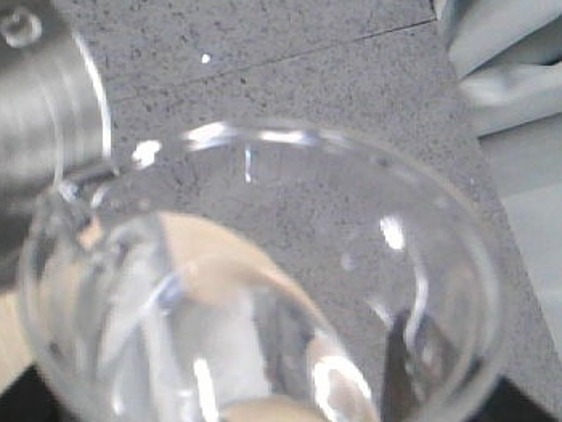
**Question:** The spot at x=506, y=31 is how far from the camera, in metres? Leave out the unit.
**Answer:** 0.494

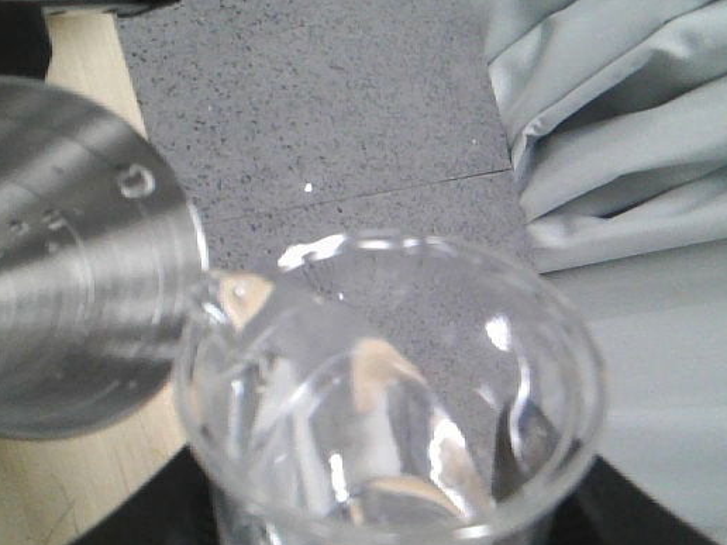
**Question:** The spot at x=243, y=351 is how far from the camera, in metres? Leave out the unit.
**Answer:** 0.092

